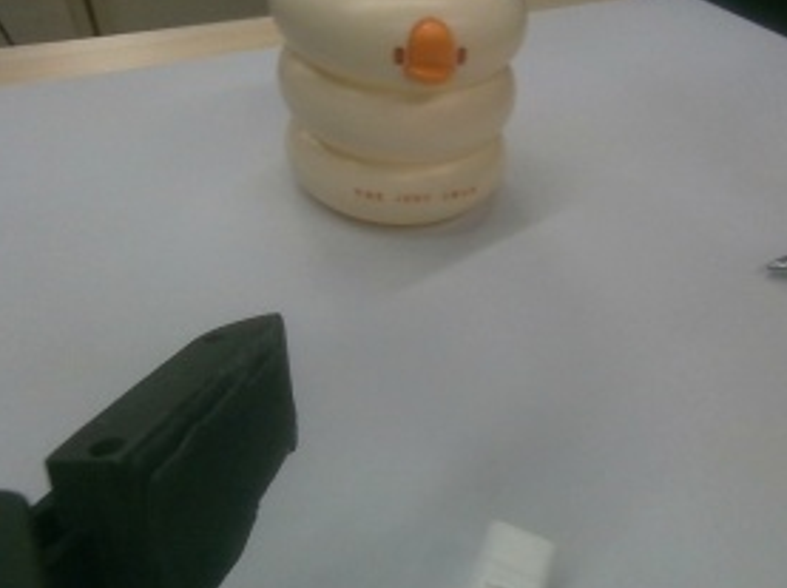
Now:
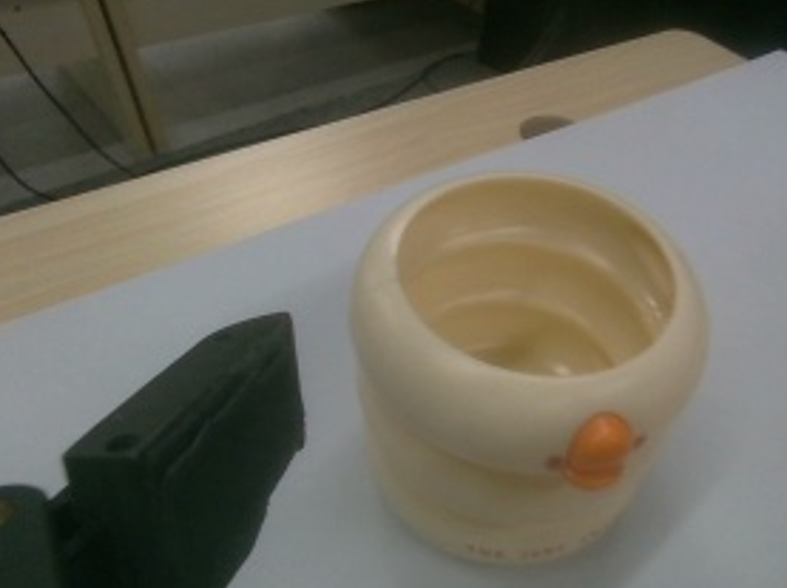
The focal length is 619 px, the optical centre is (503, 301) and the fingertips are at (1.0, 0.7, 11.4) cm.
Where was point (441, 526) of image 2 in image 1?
[335, 173]
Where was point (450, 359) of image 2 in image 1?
out of view
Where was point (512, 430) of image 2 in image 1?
[369, 27]
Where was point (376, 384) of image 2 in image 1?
[284, 25]
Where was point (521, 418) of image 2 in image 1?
[374, 18]
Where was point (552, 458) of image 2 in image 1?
[397, 50]
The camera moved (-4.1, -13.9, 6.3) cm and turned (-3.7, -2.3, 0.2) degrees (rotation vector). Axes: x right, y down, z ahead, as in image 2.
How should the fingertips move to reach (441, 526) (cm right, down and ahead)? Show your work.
In image 1: (335, 173)
Lens distortion: small
Without the rotation = (335, 173) rotated by (3.7, 2.3, -0.2) degrees = (359, 133)
Parallax in y = 133 - 526 = -393 px
Pixels from centre = 133 - 301 = -168 px
Depth = (focal length * move down - pixels from centre * move ahead) / parallax = (619 * (-13.9) - (-168) * 6.3) / (-393) = (-8604.1 - (-1058.4)) / (-393) = -7545.7 / (-393) = 19.2 cm
Right of the camera = (x - centre x) * depth / focal length = (441 - 503) * 19.2 / 619 = -1.9 cm
Down from the camera = (y - centre y) * depth / focal length = (526 - 301) * 19.2 / 619 = 7.0 cm
From the fingertips = (right, down, depth) - fingertips = (-1.9, 7.0, 19.2) - (1.0, 0.7, 11.4) = (-2.9, 6.3, 7.8) cm
Would the fingertips close on that exact spot? no
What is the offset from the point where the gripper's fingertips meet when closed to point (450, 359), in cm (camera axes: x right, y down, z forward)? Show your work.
In image 1: out of view, so can't triangulate
Estimated depth ~ 14.9 cm
Right of the camera = (x - centre x) * depth / focal length = (450 - 503) * 14.9 / 619 = -1.3 cm
Down from the camera = (y - centre y) * depth / focal length = (359 - 301) * 14.9 / 619 = 1.4 cm
From the fingertips = (right, down, depth) - fingertips = (-1.3, 1.4, 14.9) - (1.0, 0.7, 11.4) = (-2.3, 0.7, 3.5) cm
Would the fingertips close on that exact spot? no
